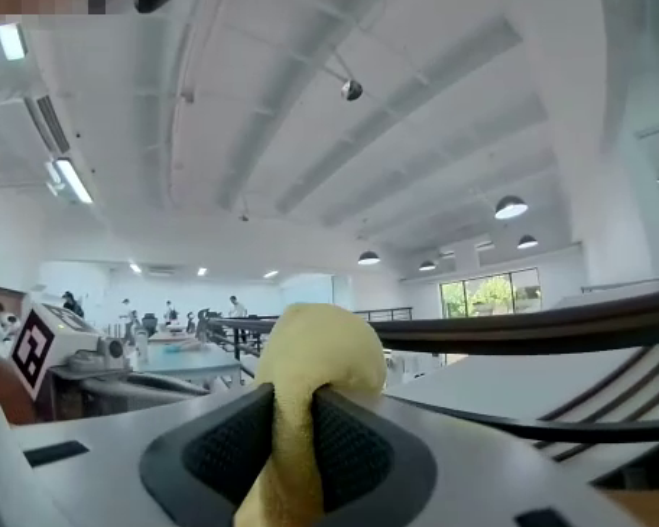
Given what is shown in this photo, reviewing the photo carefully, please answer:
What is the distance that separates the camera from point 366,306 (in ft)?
21.185

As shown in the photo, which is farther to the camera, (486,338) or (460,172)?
(460,172)

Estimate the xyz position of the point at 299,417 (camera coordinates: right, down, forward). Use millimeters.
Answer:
(-12, 74, 89)

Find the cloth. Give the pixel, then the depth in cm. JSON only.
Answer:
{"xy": [315, 345], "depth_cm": 10.6}

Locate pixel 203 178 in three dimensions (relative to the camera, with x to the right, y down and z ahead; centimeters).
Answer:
(-243.4, -173.1, 368.2)

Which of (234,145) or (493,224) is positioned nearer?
(234,145)

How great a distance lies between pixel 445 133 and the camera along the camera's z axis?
3331 millimetres

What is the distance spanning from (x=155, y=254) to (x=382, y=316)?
636.5 centimetres

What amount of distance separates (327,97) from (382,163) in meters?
1.817

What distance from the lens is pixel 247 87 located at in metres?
2.220

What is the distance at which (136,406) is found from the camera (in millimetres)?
98

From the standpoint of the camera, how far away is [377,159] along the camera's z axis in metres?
3.953

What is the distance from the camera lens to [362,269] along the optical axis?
260.48 inches

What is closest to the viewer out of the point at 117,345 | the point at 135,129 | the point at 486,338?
the point at 117,345

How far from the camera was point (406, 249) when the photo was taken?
24.030 ft

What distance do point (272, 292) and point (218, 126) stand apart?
14.899ft

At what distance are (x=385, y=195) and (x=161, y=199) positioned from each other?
4.984 m

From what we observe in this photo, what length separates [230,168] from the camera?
143.14 inches
